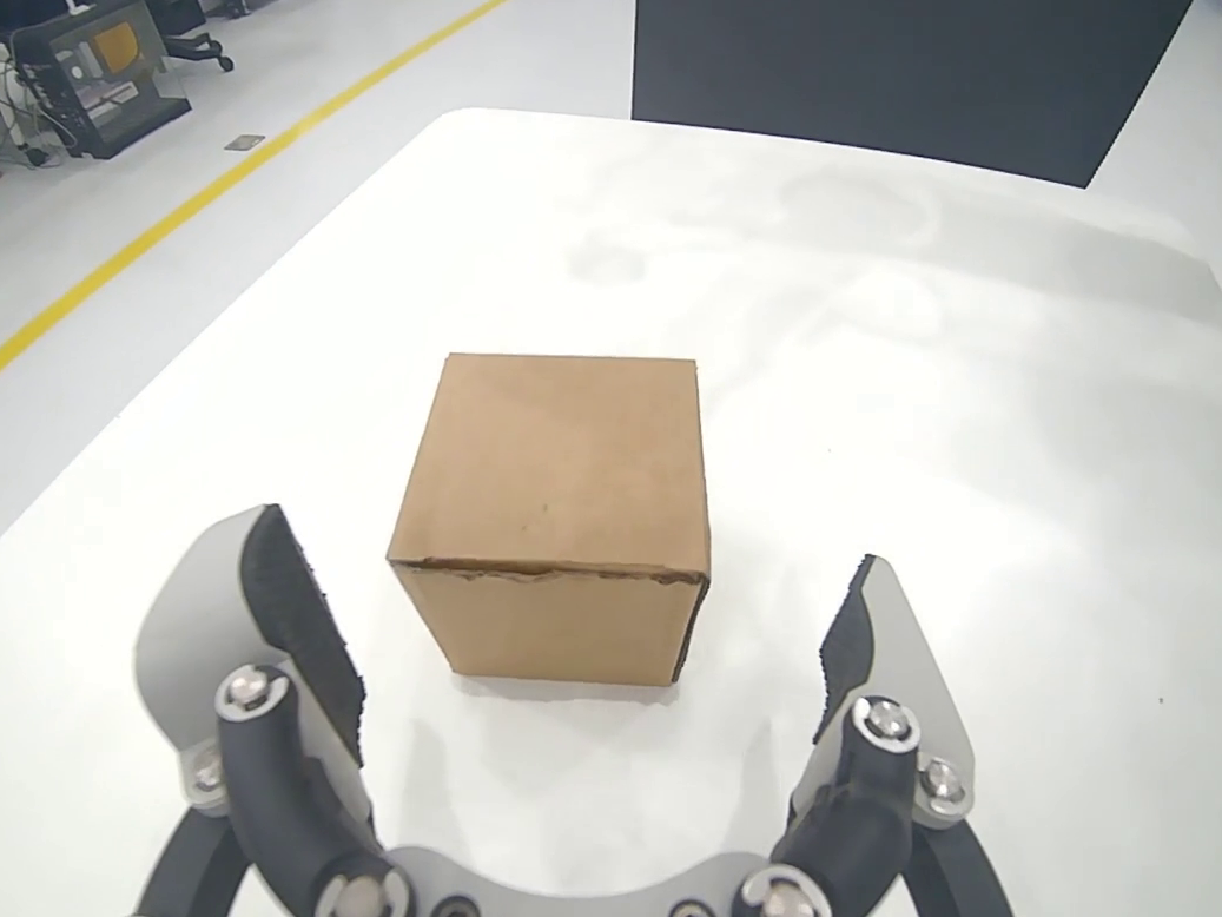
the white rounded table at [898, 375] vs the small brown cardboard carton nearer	small brown cardboard carton
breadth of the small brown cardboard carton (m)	0.081
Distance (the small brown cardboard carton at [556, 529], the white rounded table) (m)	0.239
